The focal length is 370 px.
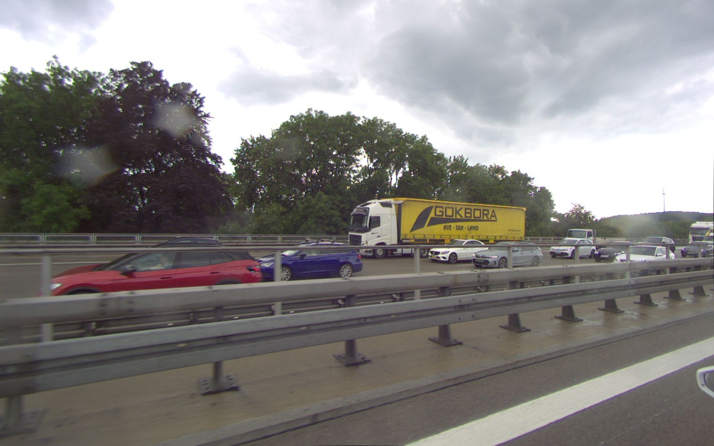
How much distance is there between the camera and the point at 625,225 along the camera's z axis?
67.8 metres

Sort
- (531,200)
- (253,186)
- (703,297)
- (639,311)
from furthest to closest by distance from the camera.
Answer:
(531,200)
(253,186)
(703,297)
(639,311)

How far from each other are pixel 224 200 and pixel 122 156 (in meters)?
9.65

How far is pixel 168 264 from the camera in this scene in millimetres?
8085

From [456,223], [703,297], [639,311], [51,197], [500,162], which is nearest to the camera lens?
[639,311]

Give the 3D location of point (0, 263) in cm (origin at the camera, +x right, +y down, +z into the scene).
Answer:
(-1580, 161, 1611)

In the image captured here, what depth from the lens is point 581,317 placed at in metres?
5.61

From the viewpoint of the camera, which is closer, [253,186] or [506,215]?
[506,215]

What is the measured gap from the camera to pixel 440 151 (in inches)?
2105

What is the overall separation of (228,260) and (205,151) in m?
29.5

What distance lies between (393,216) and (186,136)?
21.9m

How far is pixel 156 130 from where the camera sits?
107 ft

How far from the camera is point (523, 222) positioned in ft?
106

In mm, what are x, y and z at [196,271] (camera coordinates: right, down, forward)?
(-3686, 994, 8248)

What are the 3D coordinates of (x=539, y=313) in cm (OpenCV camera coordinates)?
(280, 130, 569)

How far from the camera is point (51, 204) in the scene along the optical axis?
1086 inches

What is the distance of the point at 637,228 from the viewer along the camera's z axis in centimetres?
6623

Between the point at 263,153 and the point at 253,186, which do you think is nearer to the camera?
the point at 263,153

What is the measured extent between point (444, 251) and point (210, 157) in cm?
2467

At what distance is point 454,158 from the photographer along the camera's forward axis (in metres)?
66.3

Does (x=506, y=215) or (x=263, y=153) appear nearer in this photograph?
(x=506, y=215)

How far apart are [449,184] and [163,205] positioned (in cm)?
3980

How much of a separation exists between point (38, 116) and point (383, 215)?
98.9 feet
